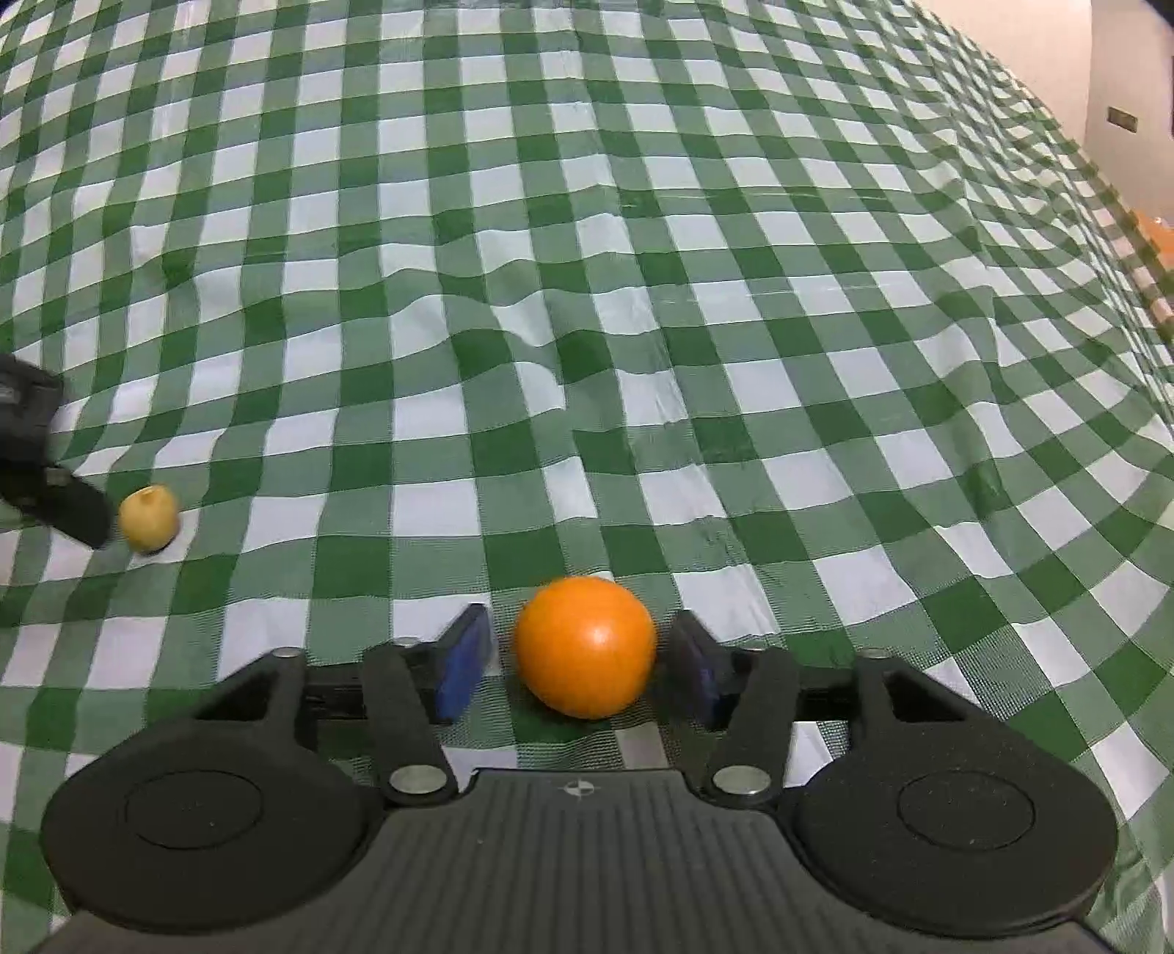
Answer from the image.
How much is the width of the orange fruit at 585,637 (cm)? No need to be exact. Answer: 3 centimetres
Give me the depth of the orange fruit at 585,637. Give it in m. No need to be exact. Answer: 0.12 metres
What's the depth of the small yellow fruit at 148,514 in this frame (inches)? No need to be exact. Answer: 7 inches
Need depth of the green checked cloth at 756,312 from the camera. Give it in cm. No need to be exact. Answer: 28 centimetres
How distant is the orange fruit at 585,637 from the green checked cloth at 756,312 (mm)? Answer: 229 millimetres
